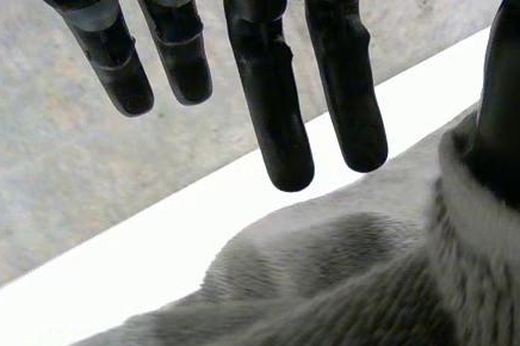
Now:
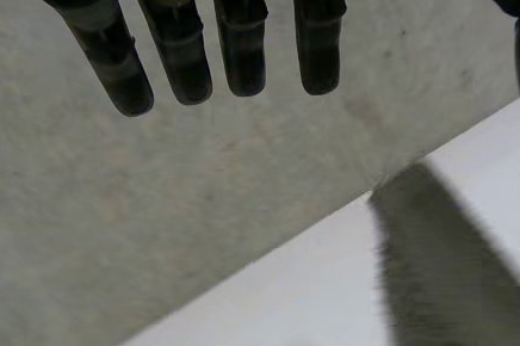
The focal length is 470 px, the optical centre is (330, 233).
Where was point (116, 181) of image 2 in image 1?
[72, 94]
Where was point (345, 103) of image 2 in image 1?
[297, 27]
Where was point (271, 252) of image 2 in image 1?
[221, 169]
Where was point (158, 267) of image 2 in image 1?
[114, 177]
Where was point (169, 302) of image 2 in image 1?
[125, 209]
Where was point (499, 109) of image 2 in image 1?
[456, 42]
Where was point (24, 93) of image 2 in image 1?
out of view
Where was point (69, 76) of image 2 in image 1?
out of view
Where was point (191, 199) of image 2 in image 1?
[144, 115]
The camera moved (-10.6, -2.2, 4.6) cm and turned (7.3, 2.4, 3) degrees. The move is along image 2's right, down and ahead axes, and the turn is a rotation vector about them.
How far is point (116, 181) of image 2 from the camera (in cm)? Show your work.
Match in image 1: (72, 94)
Lens distortion: small
Corrected for the turn = (72, 94) rotated by (-7.3, -2.4, -3) degrees = (48, 169)
Disparity in x = 48 − 116 = -68 px
Pixels from centre = 48 − 330 = -282 px
Depth = (focal length × move right − pixels from centre × move ahead) ÷ disparity = (470 × (-10.6) − (-282) × 4.6) ÷ (-68) = (-4982 − (-1297.2)) ÷ (-68) = -3684.8 ÷ (-68) = 54.2 cm
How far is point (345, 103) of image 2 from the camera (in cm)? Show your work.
Match in image 1: (297, 27)
Lens distortion: small
Corrected for the turn = (297, 27) rotated by (-7.3, -2.4, -3) degrees = (270, 97)
Disparity in x = 270 − 345 = -75 px
Pixels from centre = 270 − 330 = -60 px
Depth = (focal length × move right − pixels from centre × move ahead) ÷ disparity = (470 × (-10.6) − (-60) × 4.6) ÷ (-75) = (-4982 − (-276)) ÷ (-75) = -4706 ÷ (-75) = 62.7 cm
